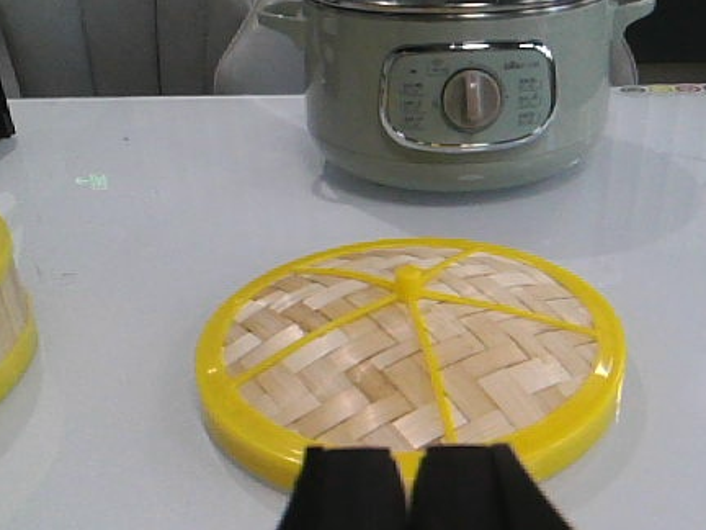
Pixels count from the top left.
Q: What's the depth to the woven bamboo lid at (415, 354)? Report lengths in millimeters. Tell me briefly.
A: 376 mm or so.
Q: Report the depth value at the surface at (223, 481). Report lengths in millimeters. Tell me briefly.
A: Around 361 mm.
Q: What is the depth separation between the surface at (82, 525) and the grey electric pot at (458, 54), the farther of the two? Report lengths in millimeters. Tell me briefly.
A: It's 194 mm farther away.
